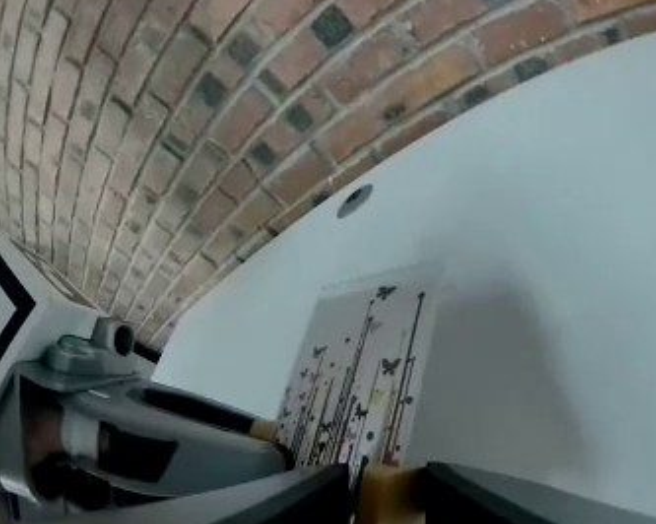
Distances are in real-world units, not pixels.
The segment joining the spot at pixel <160, 477> and the spot at pixel <412, 156> has a length of 374 mm.
Of the spot at pixel <172, 125> and the spot at pixel <182, 270>, the camera is farther from the spot at pixel <182, 270>.
From the lens, the spot at pixel <280, 105> is about 409 mm away.
Measured point to point, the spot at pixel <280, 105> and the spot at pixel <168, 381> are 566 mm apart.
Judging by eye, the spot at pixel <160, 477> is 96 mm from the camera.
The camera is separated from the spot at pixel <412, 156> by 353 mm.
In this photo, of the spot at pixel <627, 456> and the spot at pixel <168, 381>, the one closer to the camera is the spot at pixel <627, 456>.
